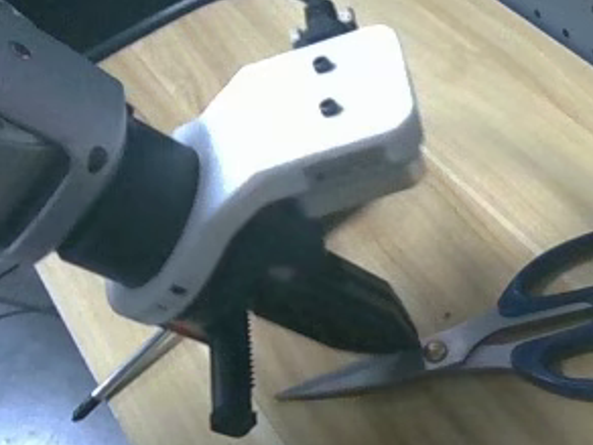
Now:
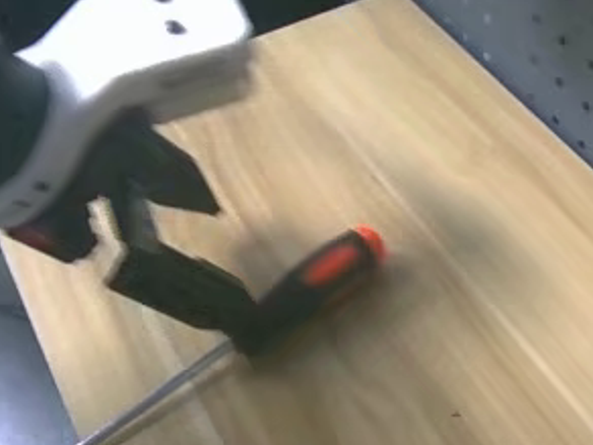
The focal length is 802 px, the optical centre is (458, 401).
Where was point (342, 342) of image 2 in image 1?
hidden
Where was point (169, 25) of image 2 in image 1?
moved
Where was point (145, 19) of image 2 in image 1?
moved
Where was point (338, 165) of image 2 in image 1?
hidden
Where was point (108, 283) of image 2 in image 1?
moved
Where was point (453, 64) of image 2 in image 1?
out of view
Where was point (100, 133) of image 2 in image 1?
moved
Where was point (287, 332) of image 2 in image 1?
hidden
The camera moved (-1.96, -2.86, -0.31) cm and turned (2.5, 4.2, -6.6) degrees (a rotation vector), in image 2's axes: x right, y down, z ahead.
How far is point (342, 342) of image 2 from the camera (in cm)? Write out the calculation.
Same point in image 1: hidden, so can't triangulate
Depth by eye ≈ 36.5 cm
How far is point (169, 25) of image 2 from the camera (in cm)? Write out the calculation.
Same point in image 1: it moved, so can't triangulate
Depth by eye ≈ 26.3 cm
